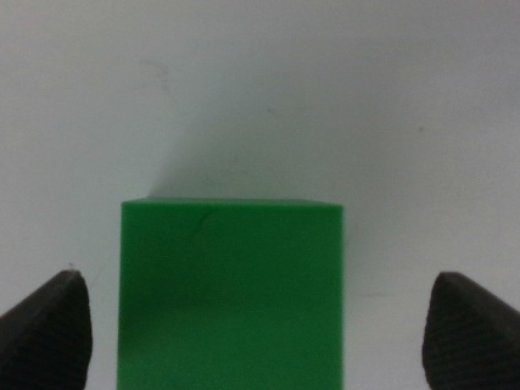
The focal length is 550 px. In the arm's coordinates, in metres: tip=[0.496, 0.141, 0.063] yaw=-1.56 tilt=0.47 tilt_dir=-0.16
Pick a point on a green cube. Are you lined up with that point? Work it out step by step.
Green cube: at (231, 289)
Where the gripper would land: (252, 322)
Offset right in the picture ≈ -0.005 m
Offset up in the picture ≈ 0.007 m
Picture right, in the arm's axes = (cos(yaw), sin(yaw)) = (cos(-1.56), sin(-1.56)) = (0.011, -1.000)
Picture up, in the arm's axes = (-sin(yaw), cos(yaw)) = (1.000, 0.011)
Move = offset right × picture right + offset up × picture up = -0.005 × (0.011, -1.000) + 0.007 × (1.000, 0.011) = (0.007, 0.005) m
Goal = tip + move = (0.496, 0.141) + (0.007, 0.005) = (0.503, 0.146) m
Distance to move = √(0.007² + 0.005²) = 0.009 m
Lined up (within 0.02 m)? 0.009 < 0.02, so yes
